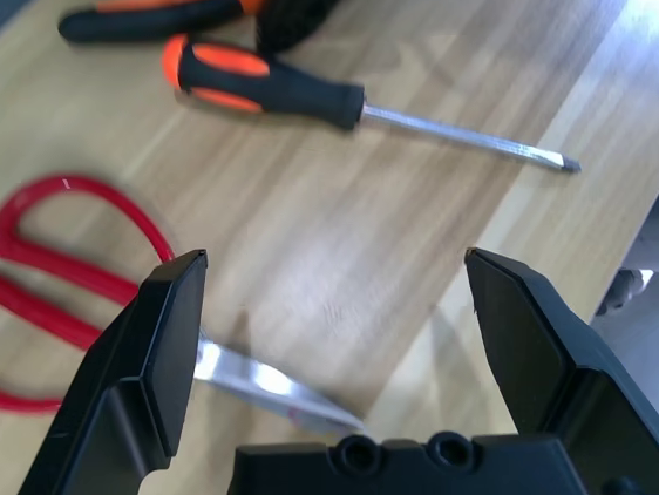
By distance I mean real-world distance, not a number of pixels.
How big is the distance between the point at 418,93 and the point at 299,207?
0.256ft

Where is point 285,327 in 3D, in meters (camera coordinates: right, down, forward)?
(-0.018, 0.032, 0.186)

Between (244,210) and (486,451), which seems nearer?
(486,451)

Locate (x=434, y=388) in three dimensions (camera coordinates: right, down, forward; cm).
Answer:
(4.0, 5.4, 17.8)

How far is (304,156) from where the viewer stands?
0.209 metres

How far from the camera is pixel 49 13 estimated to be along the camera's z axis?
0.763 ft

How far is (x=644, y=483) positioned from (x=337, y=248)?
5.44 inches

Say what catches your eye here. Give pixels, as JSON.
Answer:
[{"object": "red-handled scissors", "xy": [31, 305]}]

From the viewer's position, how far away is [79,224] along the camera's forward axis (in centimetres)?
20.3

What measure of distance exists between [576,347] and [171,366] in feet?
0.255

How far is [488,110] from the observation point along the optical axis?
0.697ft

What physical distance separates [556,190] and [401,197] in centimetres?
6.7

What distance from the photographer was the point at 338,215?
20.0cm

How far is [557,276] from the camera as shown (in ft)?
0.623

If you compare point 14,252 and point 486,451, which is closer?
point 486,451

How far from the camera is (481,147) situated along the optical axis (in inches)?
8.14

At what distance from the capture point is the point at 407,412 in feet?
0.576
